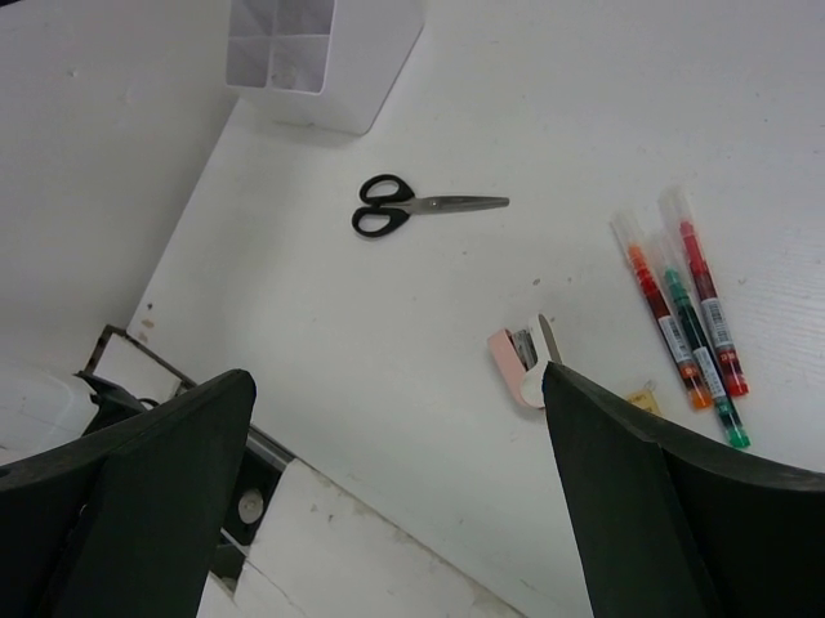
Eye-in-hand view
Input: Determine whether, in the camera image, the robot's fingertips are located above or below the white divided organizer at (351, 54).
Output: The robot's fingertips appear below the white divided organizer at (351, 54) in the camera image.
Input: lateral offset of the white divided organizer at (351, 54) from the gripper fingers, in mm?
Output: 53 mm to the left to line up with the white divided organizer at (351, 54).
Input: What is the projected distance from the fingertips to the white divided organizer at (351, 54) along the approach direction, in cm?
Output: Approx. 41.8 cm.
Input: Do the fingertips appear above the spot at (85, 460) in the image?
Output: Yes.
